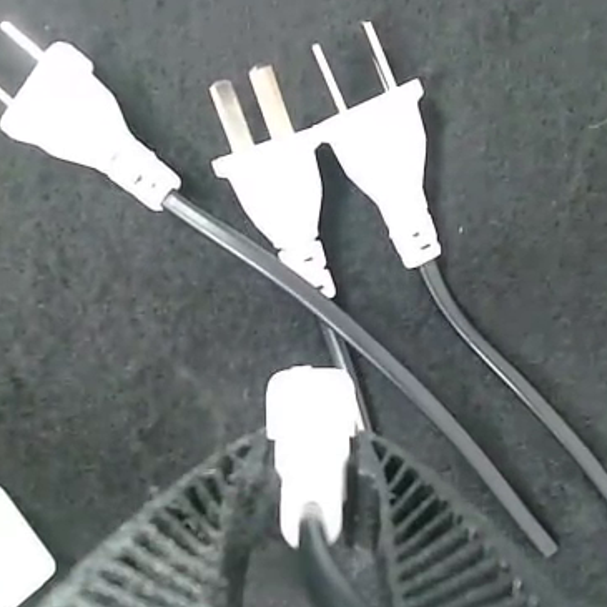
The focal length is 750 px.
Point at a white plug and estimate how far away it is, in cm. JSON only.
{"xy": [65, 113], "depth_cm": 16.8}
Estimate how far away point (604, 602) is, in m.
0.19
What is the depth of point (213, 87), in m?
0.17
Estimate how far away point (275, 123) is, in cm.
16.7
